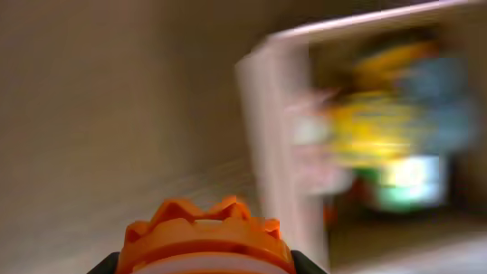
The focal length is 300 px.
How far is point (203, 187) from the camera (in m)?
0.30
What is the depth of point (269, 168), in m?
0.24
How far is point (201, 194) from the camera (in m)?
0.31
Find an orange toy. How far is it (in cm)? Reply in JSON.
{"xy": [205, 271], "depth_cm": 6.4}
